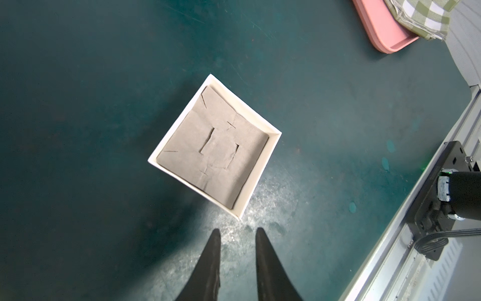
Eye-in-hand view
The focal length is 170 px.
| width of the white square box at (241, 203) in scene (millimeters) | 77 |
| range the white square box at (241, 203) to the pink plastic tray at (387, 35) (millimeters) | 338 |
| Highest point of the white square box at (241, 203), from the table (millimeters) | 24 |
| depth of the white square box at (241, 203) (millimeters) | 131 |
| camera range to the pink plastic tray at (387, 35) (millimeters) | 266 |
